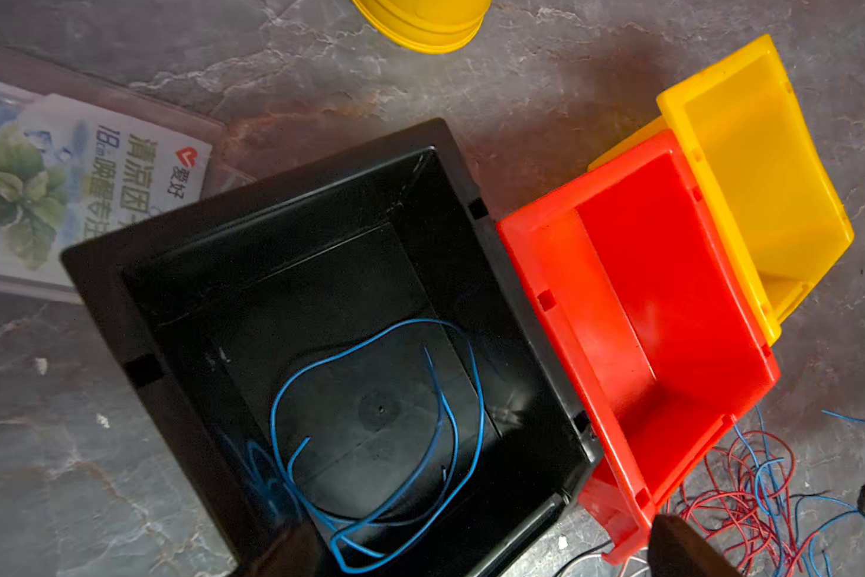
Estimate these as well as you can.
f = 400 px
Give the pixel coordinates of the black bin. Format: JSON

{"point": [249, 194]}

